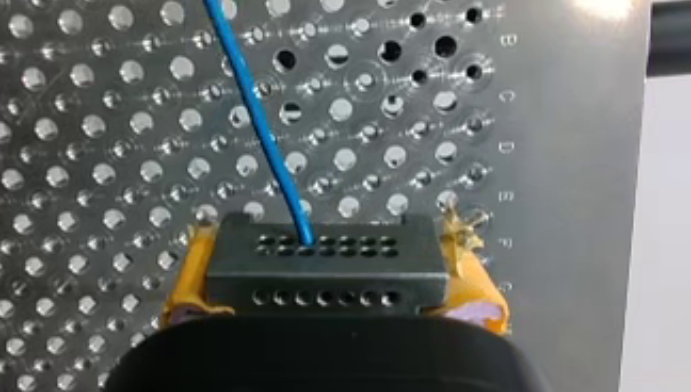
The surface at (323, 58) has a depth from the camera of two hundred sixty-one millimetres.
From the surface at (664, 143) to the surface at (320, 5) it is one hundred sixty-one millimetres.
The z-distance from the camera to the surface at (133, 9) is two hundred forty-five millimetres.
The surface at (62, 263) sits two hundred seventy-nine millimetres from the camera.
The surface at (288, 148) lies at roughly two hundred seventy-three millimetres from the camera.
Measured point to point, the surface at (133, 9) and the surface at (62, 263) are one hundred fifteen millimetres apart.
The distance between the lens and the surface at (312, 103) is two hundred sixty-six millimetres.
